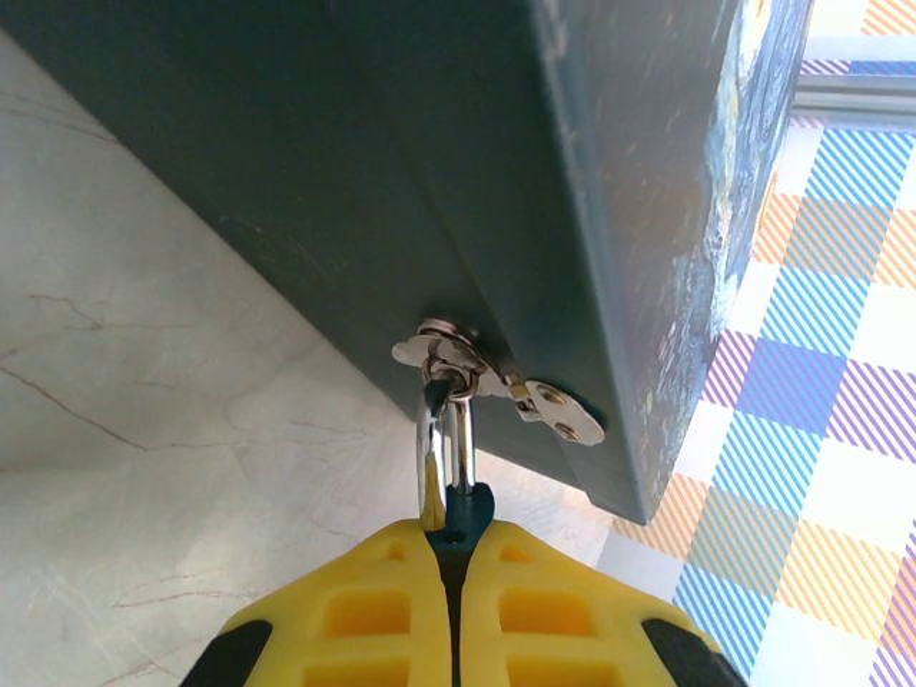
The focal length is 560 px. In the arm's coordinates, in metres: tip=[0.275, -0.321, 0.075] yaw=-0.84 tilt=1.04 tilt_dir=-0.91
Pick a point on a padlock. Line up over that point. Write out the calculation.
Padlock: at (467, 510)
Where the gripper would land: (225, 449)
Offset right in the picture ≈ 0.002 m
Offset up in the picture ≈ 0.011 m (measured in the arm's xy plane; from this camera angle, the point appears below the landing spot)
Picture right, in the arm's axes = (cos(yaw), sin(yaw)) = (cos(-0.84), sin(-0.84)) = (0.667, -0.745)
Picture up, in the arm's axes = (-sin(yaw), cos(yaw)) = (0.745, 0.667)
Move = offset right · picture right + offset up · picture up = 0.002 · (0.667, -0.745) + 0.011 · (0.745, 0.667) = (0.010, 0.006) m
Target = tip + move = (0.275, -0.321) + (0.010, 0.006) = (0.285, -0.315) m
Length of the move = √(0.010² + 0.006²) = 0.012 m
Lined up already (within 0.02 m)? 0.012 < 0.02, so yes
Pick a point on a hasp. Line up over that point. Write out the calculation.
Hasp: at (504, 382)
Where the gripper would land: (225, 449)
Offset right in the picture ≈ 0.016 m
Offset up in the picture ≈ 0.026 m
Picture right, in the arm's axes = (cos(yaw), sin(yaw)) = (cos(-0.84), sin(-0.84)) = (0.667, -0.745)
Picture up, in the arm's axes = (-sin(yaw), cos(yaw)) = (0.745, 0.667)
Move = offset right · picture right + offset up · picture up = 0.016 · (0.667, -0.745) + 0.026 · (0.745, 0.667) = (0.030, 0.005) m
Target = tip + move = (0.275, -0.321) + (0.030, 0.005) = (0.305, -0.316) m
Length of the move = √(0.030² + 0.005²) = 0.030 m
Lined up already (within 0.02 m)? 0.030 ≥ 0.02, so no
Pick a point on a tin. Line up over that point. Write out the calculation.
Tin: at (430, 172)
Where the gripper would land: (225, 449)
Offset right in the picture ≈ -0.009 m (measured in the arm's xy plane; from this camera angle, the point appears right of the landing spot)
Offset up in the picture ≈ 0.065 m
Picture right, in the arm's axes = (cos(yaw), sin(yaw)) = (cos(-0.84), sin(-0.84)) = (0.667, -0.745)
Picture up, in the arm's axes = (-sin(yaw), cos(yaw)) = (0.745, 0.667)
Move = offset right · picture right + offset up · picture up = -0.009 · (0.667, -0.745) + 0.065 · (0.745, 0.667) = (0.042, 0.050) m
Target = tip + move = (0.275, -0.321) + (0.042, 0.050) = (0.317, -0.271) m
Length of the move = √(0.042² + 0.050²) = 0.065 m
Lined up already (within 0.02 m)? 0.065 ≥ 0.02, so no
